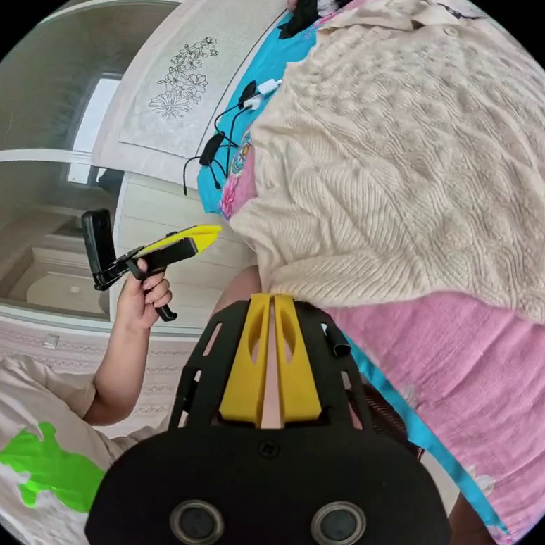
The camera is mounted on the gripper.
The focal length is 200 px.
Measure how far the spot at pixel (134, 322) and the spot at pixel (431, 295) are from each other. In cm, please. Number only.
33.9

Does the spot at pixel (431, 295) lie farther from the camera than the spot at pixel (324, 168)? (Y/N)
N

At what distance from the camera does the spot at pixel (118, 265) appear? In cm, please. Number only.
21.8

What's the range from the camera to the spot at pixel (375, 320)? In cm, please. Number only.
13.3

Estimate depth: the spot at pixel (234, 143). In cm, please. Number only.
43.2

